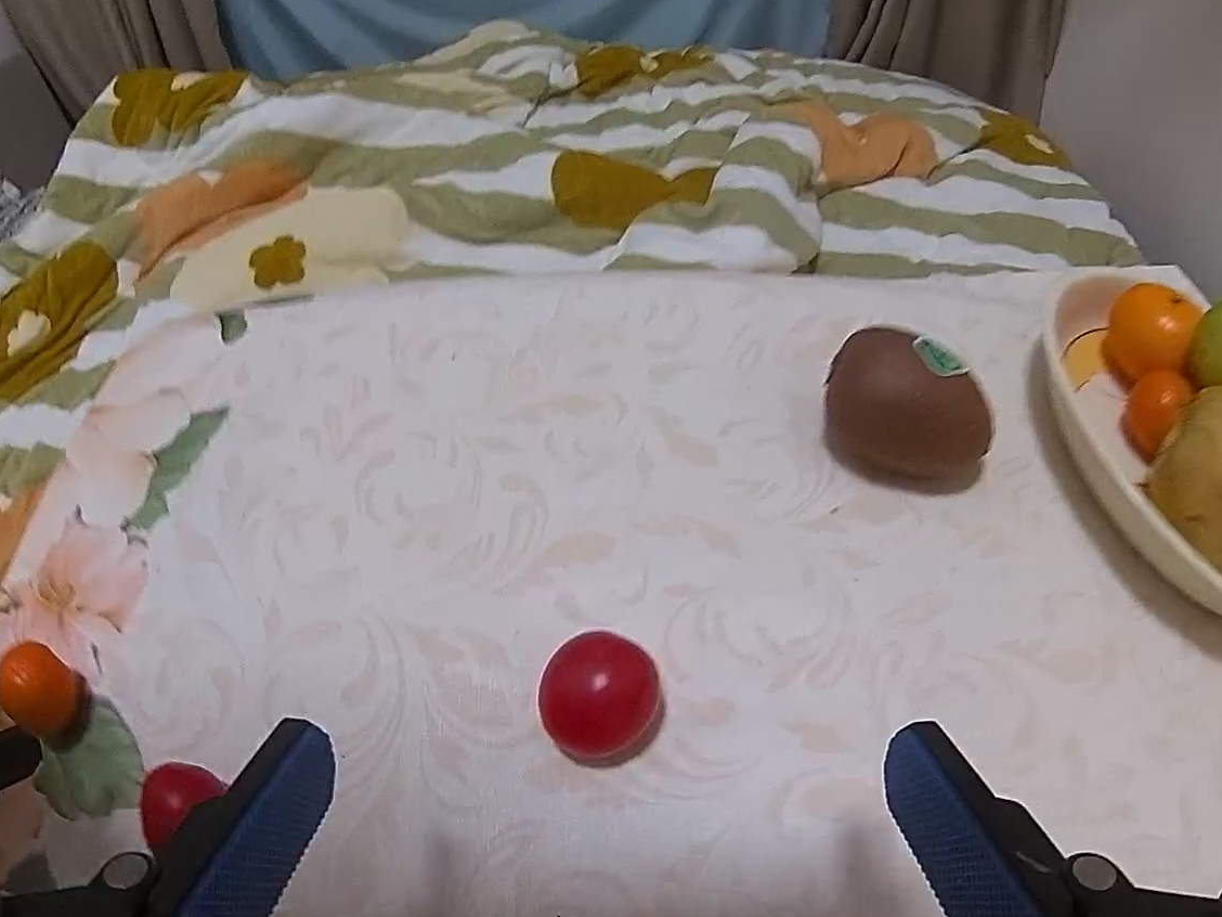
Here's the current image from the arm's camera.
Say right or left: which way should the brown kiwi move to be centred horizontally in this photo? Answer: left
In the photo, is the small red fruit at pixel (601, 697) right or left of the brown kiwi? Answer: left
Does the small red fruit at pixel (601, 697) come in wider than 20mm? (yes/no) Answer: yes
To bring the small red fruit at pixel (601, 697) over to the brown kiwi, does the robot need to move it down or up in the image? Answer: up
